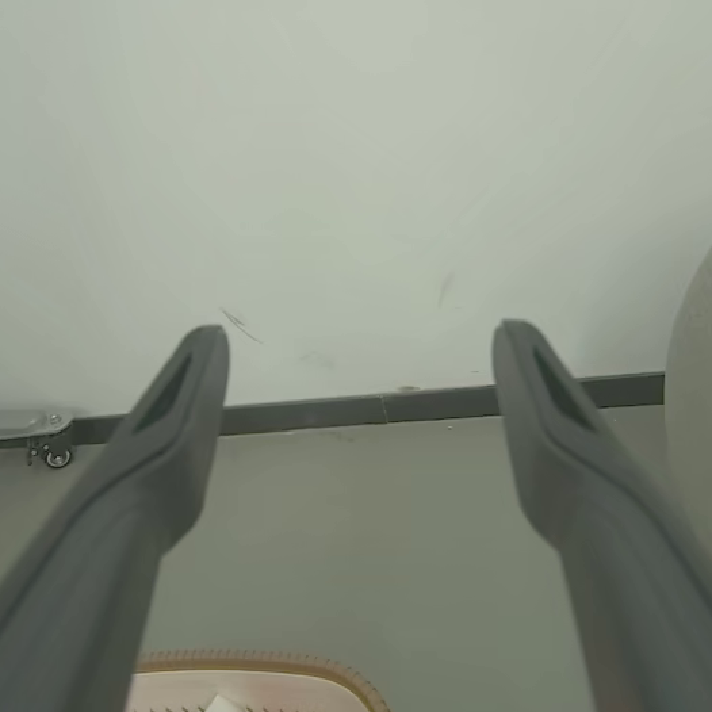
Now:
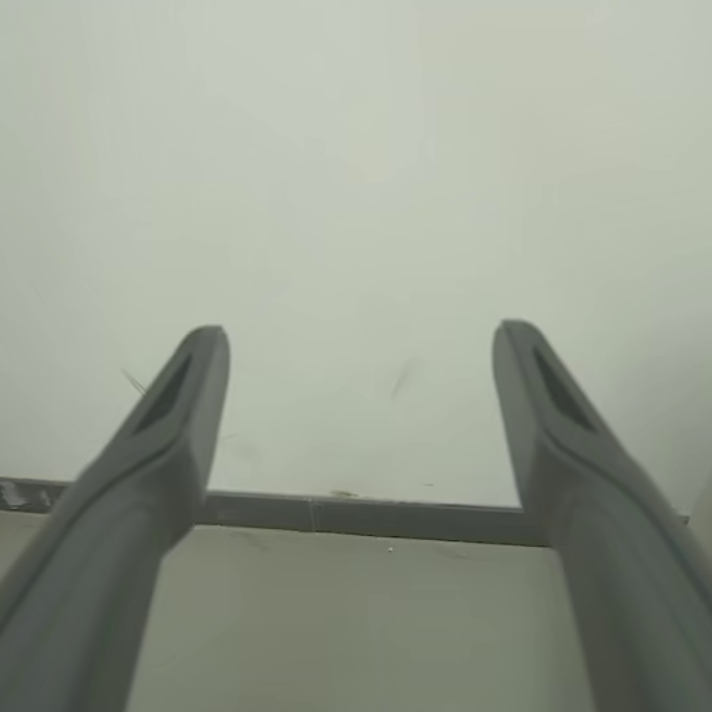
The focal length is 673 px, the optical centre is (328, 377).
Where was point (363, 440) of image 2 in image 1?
[419, 340]
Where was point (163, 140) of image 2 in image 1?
[238, 116]
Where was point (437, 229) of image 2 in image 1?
[461, 156]
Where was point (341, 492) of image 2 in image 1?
[405, 387]
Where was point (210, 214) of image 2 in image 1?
[280, 170]
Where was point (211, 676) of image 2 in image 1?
[323, 532]
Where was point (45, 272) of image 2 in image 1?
[151, 236]
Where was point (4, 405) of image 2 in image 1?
[124, 352]
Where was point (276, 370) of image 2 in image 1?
[343, 290]
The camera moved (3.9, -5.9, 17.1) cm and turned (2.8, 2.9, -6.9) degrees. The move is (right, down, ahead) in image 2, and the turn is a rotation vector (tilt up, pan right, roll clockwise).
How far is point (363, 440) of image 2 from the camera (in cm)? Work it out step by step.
Match in image 1: (419, 340)
Lens distortion: small
With the camera's turn undone = (419, 340) rotated by (-2.8, -2.9, 6.9) degrees = (386, 382)
Parallax in y = 382 - 440 = -58 px
Pixels from centre = 382 - 377 = 5 px
Depth = (focal length · move down - pixels from centre · move ahead) / parallax = (673 · (-5.9) - 5 · 17.1) / (-58) = (-3970.7 - 85.5) / (-58) = -4056.2 / (-58) = 69.9 cm
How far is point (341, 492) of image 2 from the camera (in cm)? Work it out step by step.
Match in image 1: (405, 387)
Lens distortion: small
With the camera's turn undone = (405, 387) rotated by (-2.8, -2.9, 6.9) degrees = (367, 427)
Parallax in y = 427 - 492 = -65 px
Pixels from centre = 427 - 377 = 50 px
Depth = (focal length · move down - pixels from centre · move ahead) / parallax = (673 · (-5.9) - 50 · 17.1) / (-65) = (-3970.7 - 855) / (-65) = -4825.7 / (-65) = 74.2 cm
